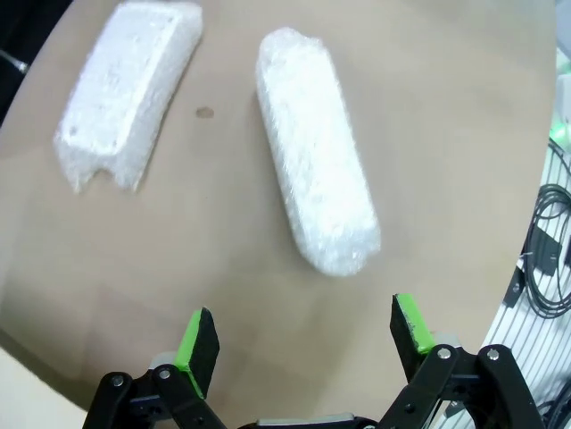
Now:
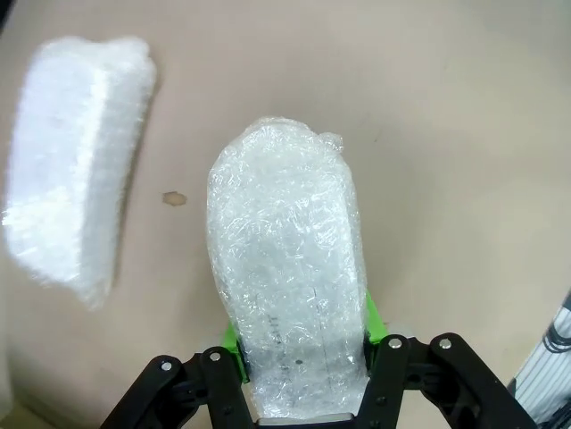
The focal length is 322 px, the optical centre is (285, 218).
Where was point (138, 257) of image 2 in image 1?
[168, 160]
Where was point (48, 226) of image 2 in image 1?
[109, 108]
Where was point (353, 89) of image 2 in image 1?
[334, 47]
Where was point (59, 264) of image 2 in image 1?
[109, 138]
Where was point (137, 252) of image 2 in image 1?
[168, 156]
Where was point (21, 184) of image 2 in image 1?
[91, 80]
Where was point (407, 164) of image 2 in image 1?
[374, 93]
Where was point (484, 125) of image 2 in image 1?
[428, 73]
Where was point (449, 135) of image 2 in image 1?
[402, 77]
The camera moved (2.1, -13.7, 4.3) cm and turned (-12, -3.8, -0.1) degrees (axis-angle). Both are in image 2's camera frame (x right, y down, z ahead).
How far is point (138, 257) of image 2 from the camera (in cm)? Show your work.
In image 1: (168, 160)
Lens distortion: too large to triangulate
Depth ≈ 21.9 cm
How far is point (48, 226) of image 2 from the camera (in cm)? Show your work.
In image 1: (109, 108)
Lens distortion: too large to triangulate
Depth ≈ 16.2 cm
